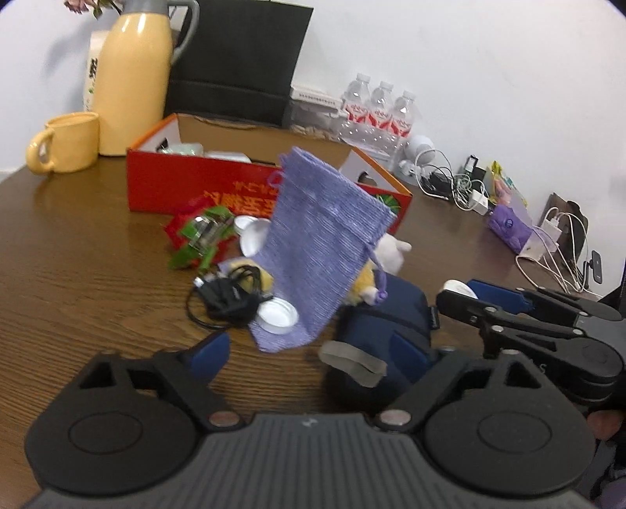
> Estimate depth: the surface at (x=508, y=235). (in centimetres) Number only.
55.5
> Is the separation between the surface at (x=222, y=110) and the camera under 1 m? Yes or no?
Yes.
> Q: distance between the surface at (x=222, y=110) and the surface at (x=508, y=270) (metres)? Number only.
0.629
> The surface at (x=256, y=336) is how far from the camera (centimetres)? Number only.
18.9
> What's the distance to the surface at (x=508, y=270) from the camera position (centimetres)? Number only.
44.3
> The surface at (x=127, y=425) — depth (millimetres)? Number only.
48
